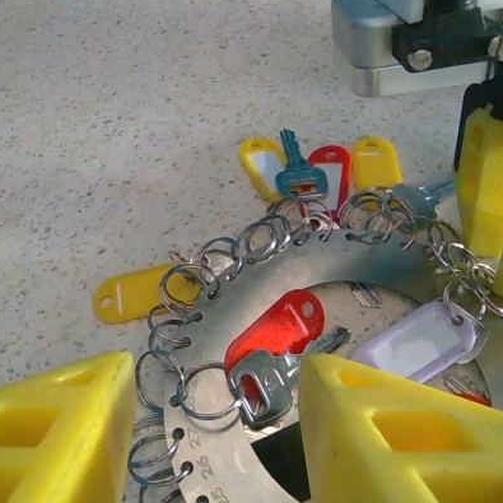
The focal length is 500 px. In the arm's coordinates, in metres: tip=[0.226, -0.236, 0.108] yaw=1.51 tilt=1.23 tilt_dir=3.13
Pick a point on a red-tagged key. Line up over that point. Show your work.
Red-tagged key: at (331, 158)
Spot straight below the gripper: (255, 497)
Error right in the picture ≈ 0.047 m
Error up in the picture ≈ 0.152 m
Picture right, in the arm's axes = (cos(yaw), sin(yaw)) = (cos(1.51), sin(1.51)) = (0.061, 0.998)
Picture up, in the arm's axes = (-sin(yaw), cos(yaw)) = (-0.998, 0.061)
Move = error right * picture right + error up * picture up = 0.047 * (0.061, 0.998) + 0.152 * (-0.998, 0.061) = (-0.149, 0.056) m
Goal = tip + move = (0.226, -0.236) + (-0.149, 0.056) = (0.077, -0.180) m
Distance to move = sqrt((-0.149)^2 + 0.056^2) = 0.159 m
Lined up already (within 0.02 m)? 0.159 >= 0.02, so no
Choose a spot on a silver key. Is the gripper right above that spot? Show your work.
Silver key: at (275, 375)
Spot straight below the gripper: (255, 497)
Error right in the picture ≈ 0.010 m
Error up in the picture ≈ 0.039 m
Picture right, in the arm's axes = (cos(yaw), sin(yaw)) = (cos(1.51), sin(1.51)) = (0.061, 0.998)
Picture up, in the arm's axes = (-sin(yaw), cos(yaw)) = (-0.998, 0.061)
Move = error right * picture right + error up * picture up = 0.010 * (0.061, 0.998) + 0.039 * (-0.998, 0.061) = (-0.038, 0.012) m
Goal = tip + move = (0.226, -0.236) + (-0.038, 0.012) = (0.188, -0.224) m
Distance to move = sqrt((-0.038)^2 + 0.012^2) = 0.040 m
Lined up (within 0.02 m)? 0.040 >= 0.02, so no
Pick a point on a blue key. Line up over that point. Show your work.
Blue key: at (301, 178)
Spot straight below the gripper: (255, 497)
Error right in the picture ≈ 0.030 m
Error up in the picture ≈ 0.135 m
Picture right, in the arm's axes = (cos(yaw), sin(yaw)) = (cos(1.51), sin(1.51)) = (0.061, 0.998)
Picture up, in the arm's axes = (-sin(yaw), cos(yaw)) = (-0.998, 0.061)
Move = error right * picture right + error up * picture up = 0.030 * (0.061, 0.998) + 0.135 * (-0.998, 0.061) = (-0.133, 0.038) m
Goal = tip + move = (0.226, -0.236) + (-0.133, 0.038) = (0.093, -0.198) m
Distance to move = sqrt((-0.133)^2 + 0.038^2) = 0.138 m
Lined up already (within 0.02 m)? 0.138 >= 0.02, so no
